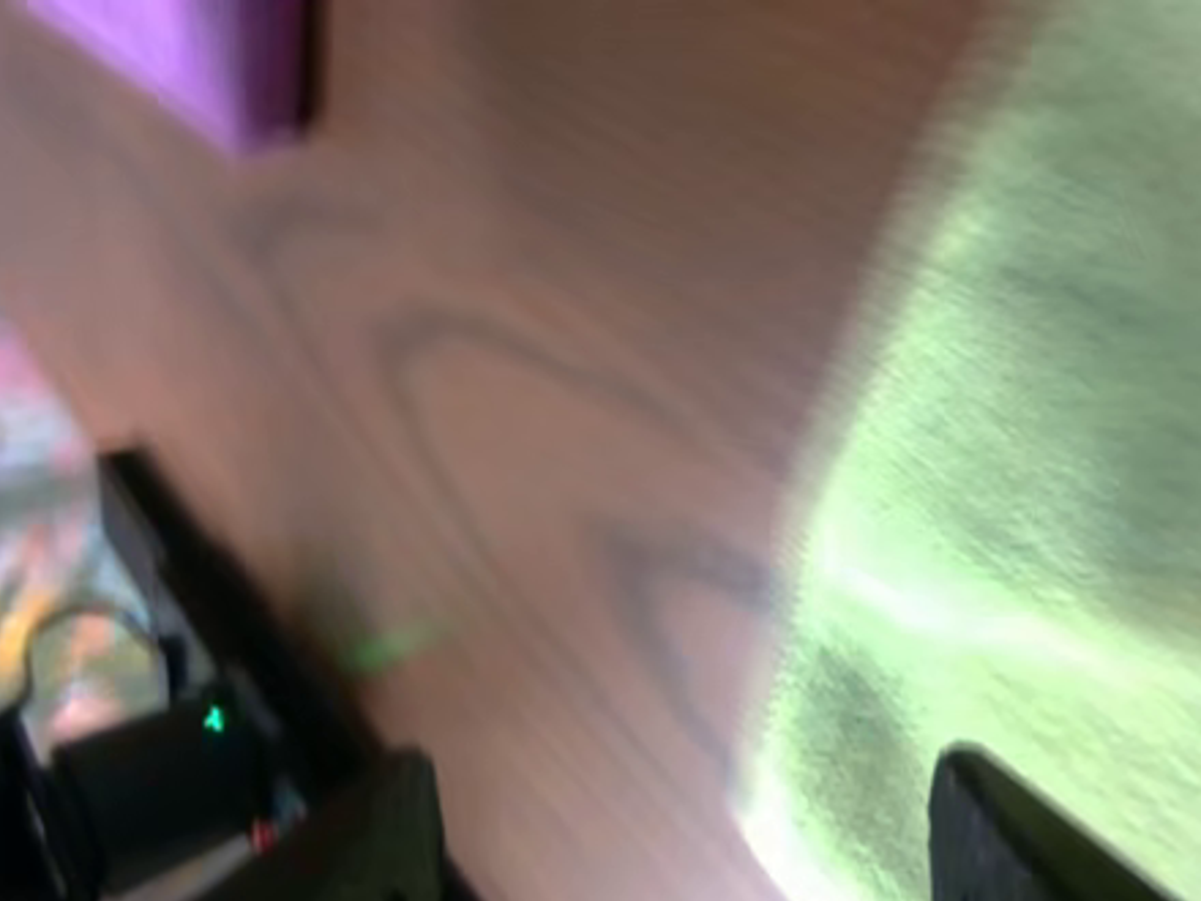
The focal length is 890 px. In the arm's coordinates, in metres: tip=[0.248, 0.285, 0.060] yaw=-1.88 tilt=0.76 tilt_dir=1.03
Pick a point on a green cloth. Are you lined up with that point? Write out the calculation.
Green cloth: pixel (1177, 571)
Where the gripper would land if it went straight down: (976, 613)
Gap right in the picture ~ 0.028 m
Gap up in the picture ~ 0.014 m
Picture right, in the arm's axes = (cos(yaw), sin(yaw)) = (cos(-1.88), sin(-1.88)) = (-0.304, -0.953)
Picture up, in the arm's axes = (-sin(yaw), cos(yaw)) = (0.953, -0.304)
Move = gap right * picture right + gap up * picture up = 0.028 * (-0.304, -0.953) + 0.014 * (0.953, -0.304) = (0.005, -0.031) m
Target = tip + move = (0.248, 0.285) + (0.005, -0.031) = (0.253, 0.254) m
Distance to move = sqrt(0.005**2 + (-0.031)**2) = 0.031 m
Lined up (within 0.02 m)? 0.031 >= 0.02, so no
